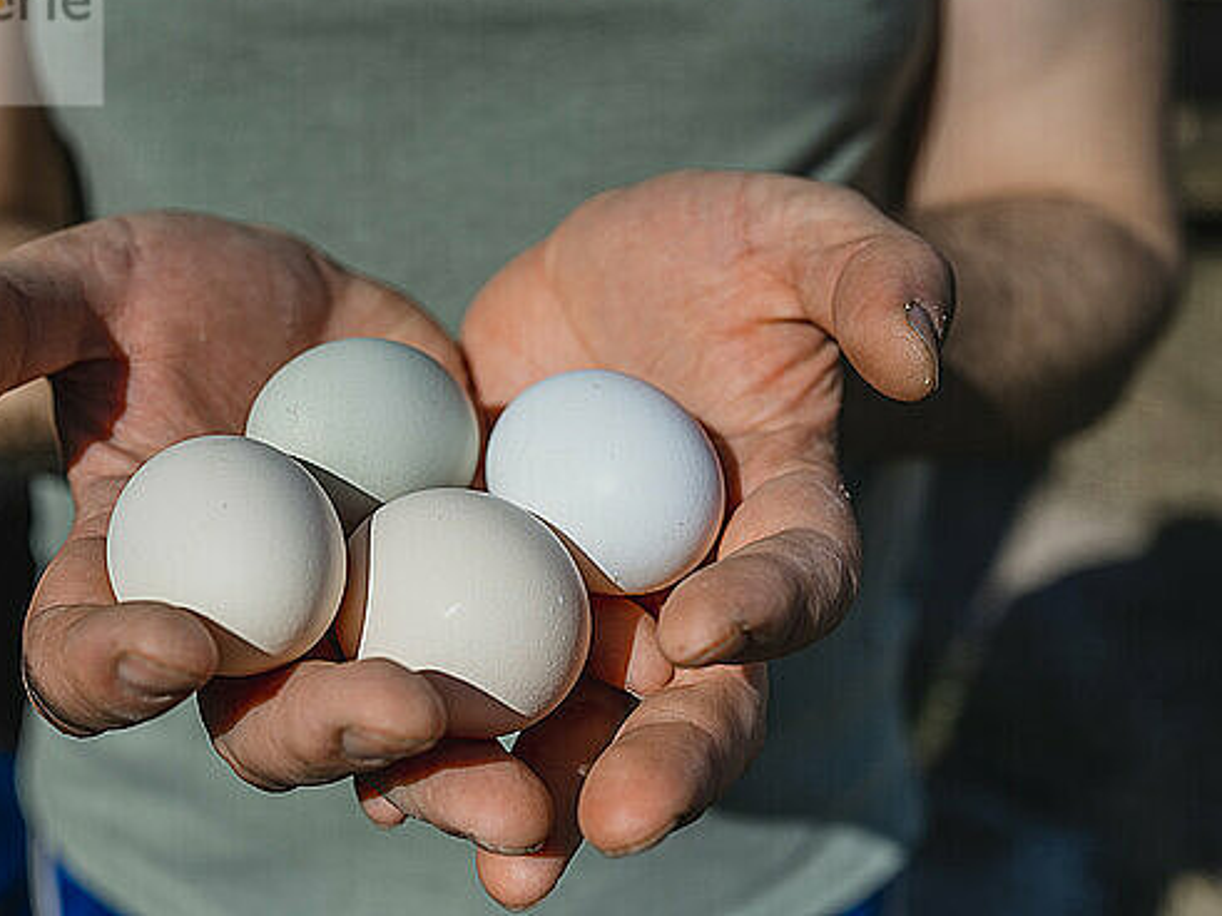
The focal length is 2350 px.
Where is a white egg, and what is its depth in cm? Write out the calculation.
Location: (469, 606)
Edges: (367, 521), (571, 688)
Apparent size = sqrt((571 - 367)^2 + (688 - 521)^2) = 264 px
Actual size: about 4.6 cm
Distance from the camera = focal length * actual size / apparent size = 2350 * 4.6 / 264 = 40.9 cm
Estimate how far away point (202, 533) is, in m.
0.40
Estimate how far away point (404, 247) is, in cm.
51.8
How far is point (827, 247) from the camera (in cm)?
42.4
